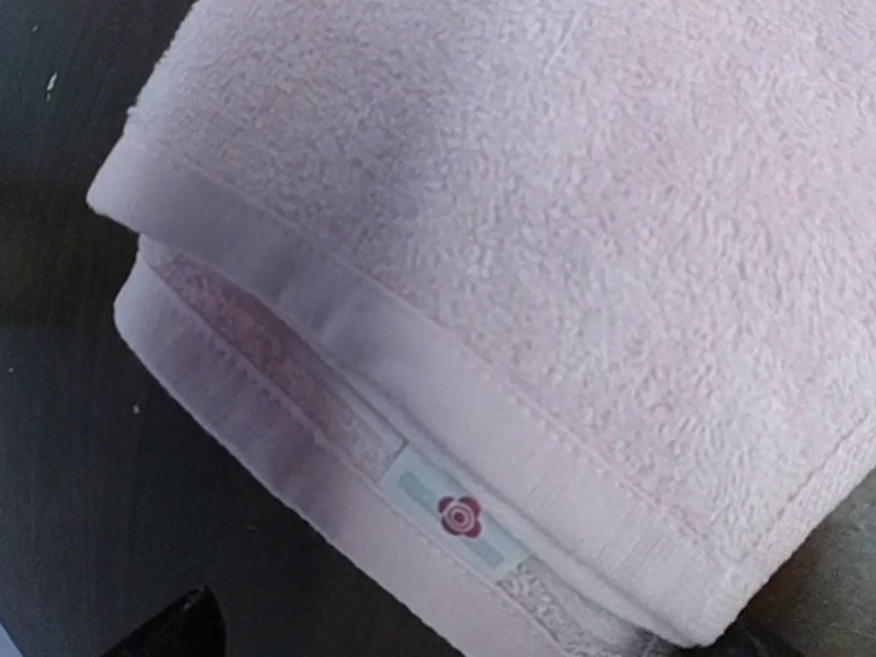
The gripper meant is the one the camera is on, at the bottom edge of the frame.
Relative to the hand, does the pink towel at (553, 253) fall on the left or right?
right

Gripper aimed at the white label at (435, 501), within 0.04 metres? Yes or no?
yes

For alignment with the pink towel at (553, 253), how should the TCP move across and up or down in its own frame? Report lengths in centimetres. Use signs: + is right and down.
(1.5, -6.5)

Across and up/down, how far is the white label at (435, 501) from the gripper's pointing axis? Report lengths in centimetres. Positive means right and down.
(-0.3, -2.0)

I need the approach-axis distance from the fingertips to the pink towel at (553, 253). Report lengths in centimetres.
1.8

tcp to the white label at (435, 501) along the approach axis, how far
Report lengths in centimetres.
1.5

